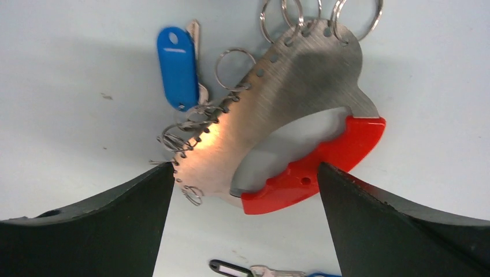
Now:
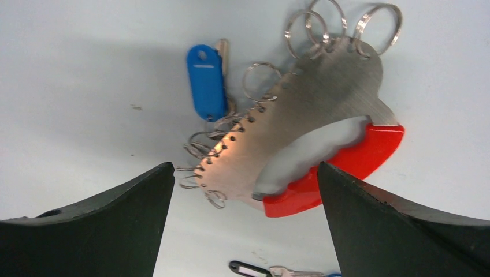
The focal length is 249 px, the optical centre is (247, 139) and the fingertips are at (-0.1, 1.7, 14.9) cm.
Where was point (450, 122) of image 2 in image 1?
[432, 114]
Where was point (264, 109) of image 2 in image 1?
[239, 98]
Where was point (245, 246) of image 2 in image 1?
[225, 245]
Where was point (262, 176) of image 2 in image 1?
[239, 171]
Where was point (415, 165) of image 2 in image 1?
[397, 160]
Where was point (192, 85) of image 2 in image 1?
[163, 71]
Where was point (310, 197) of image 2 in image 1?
[289, 193]
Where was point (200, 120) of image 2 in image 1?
[171, 109]
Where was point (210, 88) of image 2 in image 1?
[181, 74]
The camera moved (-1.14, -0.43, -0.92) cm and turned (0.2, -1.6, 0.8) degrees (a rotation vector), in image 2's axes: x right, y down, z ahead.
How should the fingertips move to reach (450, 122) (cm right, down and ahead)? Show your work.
Same point in image 1: (432, 114)
Lens distortion: small
With the camera's turn undone = (432, 114) rotated by (-0.2, 1.6, -0.8) degrees = (443, 112)
Parallax in y = 112 - 122 = -10 px
Pixels from centre = 112 - 139 = -27 px
Depth = (focal length · move down - pixels from centre · move ahead) / parallax = (249 · (-0.43) - (-27) · (-0.92)) / (-10) = (-107.07 - 24.84) / (-10) = -131.91 / (-10) = 13.2 cm
Right of the camera = (x - centre x) · depth / focal length = (450 - 247) · 13.2 / 249 = 10.8 cm
Down from the camera = (y - centre y) · depth / focal length = (122 - 139) · 13.2 / 249 = -0.9 cm
Offset = (right, down, depth) - fingertips = (10.8, -0.9, 13.2) - (-0.1, 1.7, 14.9) = (10.9, -2.6, -1.7) cm
Between the fingers? no
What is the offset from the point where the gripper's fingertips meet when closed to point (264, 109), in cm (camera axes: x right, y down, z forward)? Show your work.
Same point in image 1: (239, 98)
Lens distortion: small
With the camera's turn undone = (239, 98) rotated by (-0.2, 1.6, -0.8) degrees = (245, 99)
Parallax in x = 245 - 264 = -19 px
Pixels from centre = 245 - 247 = -2 px
Depth = (focal length · move right - pixels from centre · move ahead) / parallax = (249 · (-1.14) - (-2) · (-0.92)) / (-19) = (-283.86 - 1.84) / (-19) = -285.7 / (-19) = 15.0 cm
Right of the camera = (x - centre x) · depth / focal length = (264 - 247) · 15.0 / 249 = 1.0 cm
Down from the camera = (y - centre y) · depth / focal length = (109 - 139) · 15.0 / 249 = -1.8 cm
Offset = (right, down, depth) - fingertips = (1.0, -1.8, 15.0) - (-0.1, 1.7, 14.9) = (1.1, -3.5, 0.1) cm
Between the fingers? no
